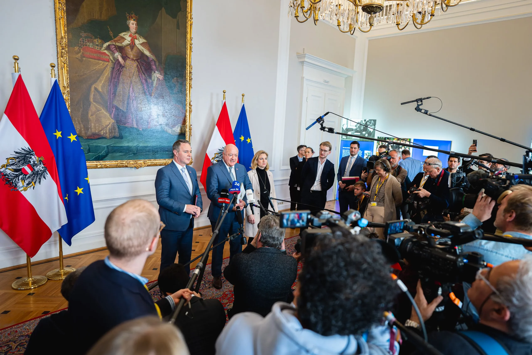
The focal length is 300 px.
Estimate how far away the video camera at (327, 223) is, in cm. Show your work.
Edge pixels: (279, 226), (368, 224)
True size ~ 32.9 cm
Size in pixels = sqrt((368 - 279)**2 + (226 - 224)**2) = 89 px
Depth = focal length * true size / size in pixels = 300 * 32.9 / 89 = 110.9 cm
